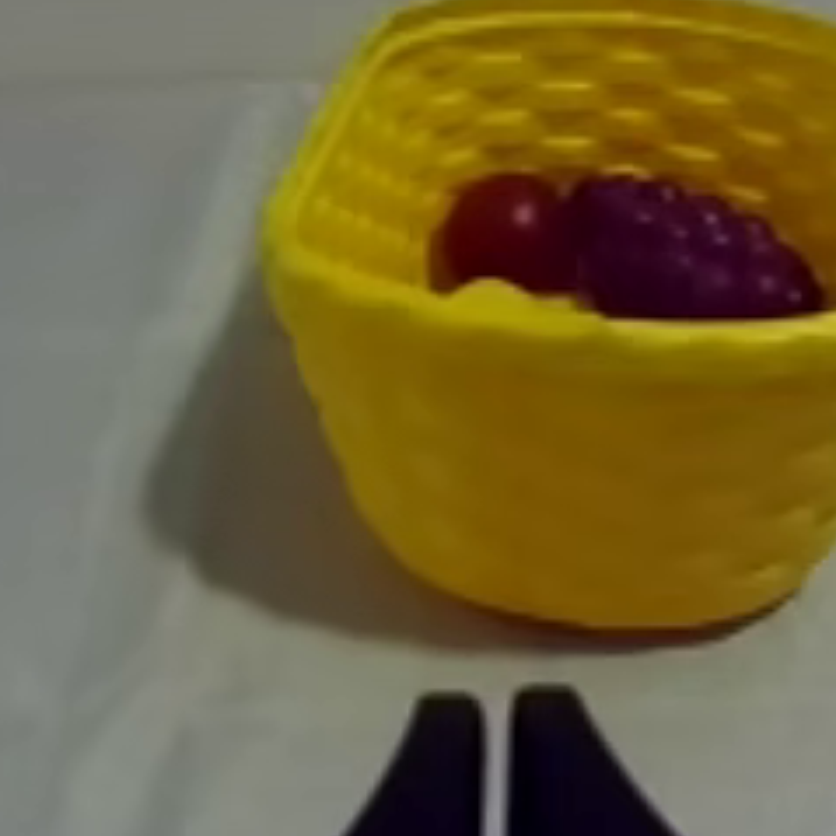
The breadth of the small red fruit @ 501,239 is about 45 millimeters.
